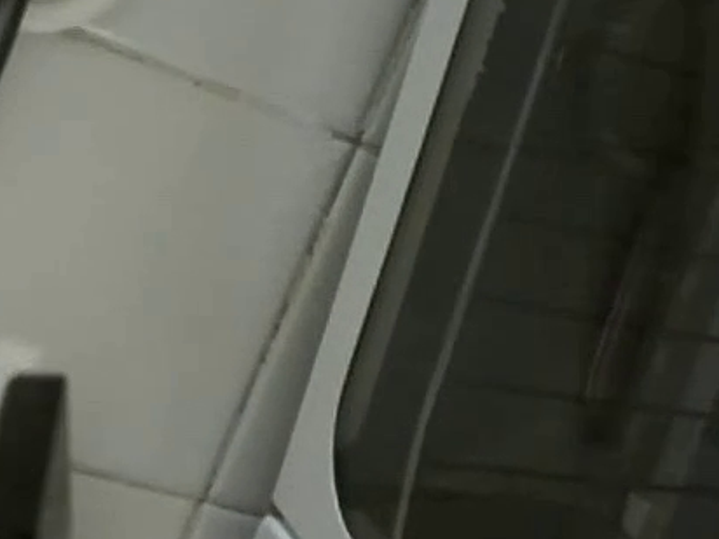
**Question:** What's the range from the camera to the point at (184, 40)? Answer in a sentence.
**Answer:** It's 13 inches away.

**Question:** Estimate, in the real 3D scene, the distance from the point at (184, 40) to the point at (454, 295). Answer in a sentence.
**Answer:** They're about 4 inches apart.

**Question:** How far back from the lens is the point at (684, 147)? Answer in a sentence.
**Answer:** The point at (684, 147) sits about 16 inches away.

**Question:** How far does the point at (615, 201) sit from the point at (705, 182)? Tell me briefly.
**Answer:** About 1 inch apart.

**Question:** What distance is the point at (131, 384) from the camera at? Tell me briefly.
**Answer:** About 14 inches from the camera.

**Question:** Which is closer to the camera if you compare the point at (110, 121) and the point at (705, 182)? Answer in a sentence.
**Answer:** The point at (110, 121) is closest.

**Question:** camera distance: the point at (454, 295) less than the point at (615, 201)?
**Answer:** yep

